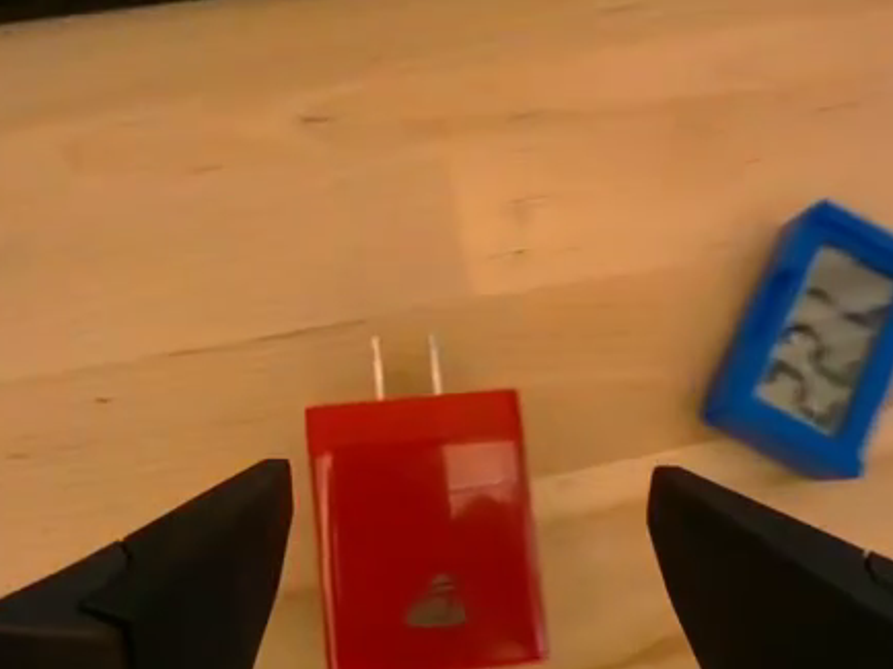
<question>How far is the red plug block from me, looking through this camera? No need to be exact. Say it as you would aloud.</question>
<answer>five inches</answer>
<question>In the hand cam, gripper up or down to aim squarely at the red plug block?</question>
<answer>down</answer>
